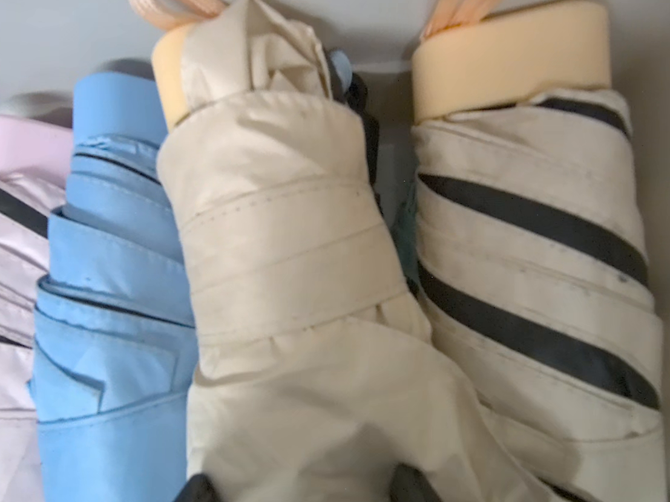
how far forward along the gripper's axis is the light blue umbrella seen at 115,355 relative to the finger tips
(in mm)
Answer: I'd say 27 mm.
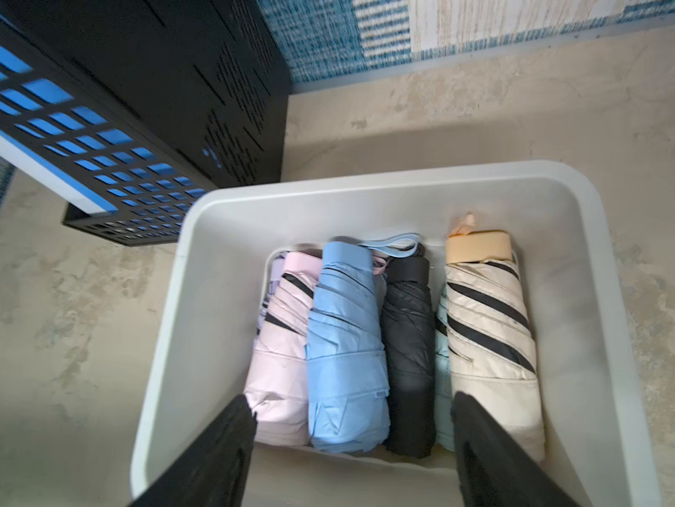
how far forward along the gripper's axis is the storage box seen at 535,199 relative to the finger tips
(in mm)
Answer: I'd say 127 mm.
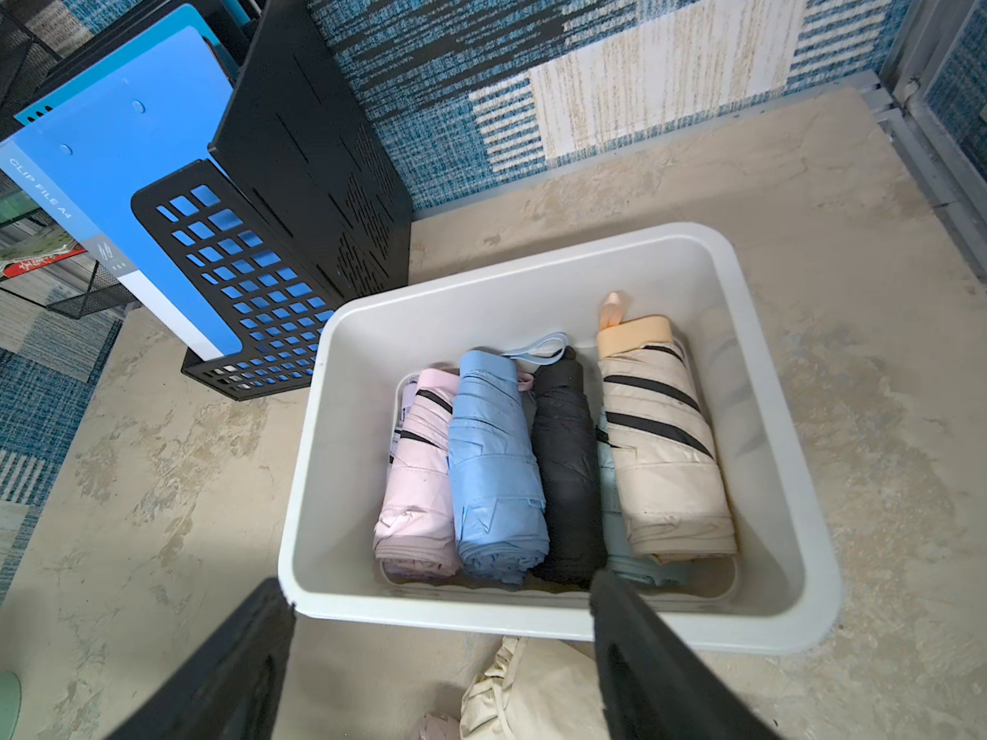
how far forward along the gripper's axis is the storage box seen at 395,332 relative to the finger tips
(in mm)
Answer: I'd say 276 mm.
